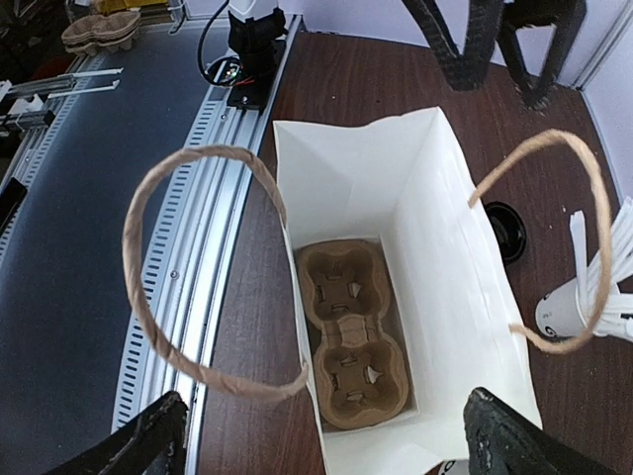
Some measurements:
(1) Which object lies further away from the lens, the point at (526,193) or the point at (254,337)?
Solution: the point at (526,193)
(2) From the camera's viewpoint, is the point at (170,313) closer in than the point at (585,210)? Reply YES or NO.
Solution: YES
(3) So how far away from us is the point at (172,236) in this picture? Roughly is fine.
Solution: 45 cm
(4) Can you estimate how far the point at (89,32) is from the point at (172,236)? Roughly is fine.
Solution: 59 cm
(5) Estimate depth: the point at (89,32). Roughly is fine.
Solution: 55 cm
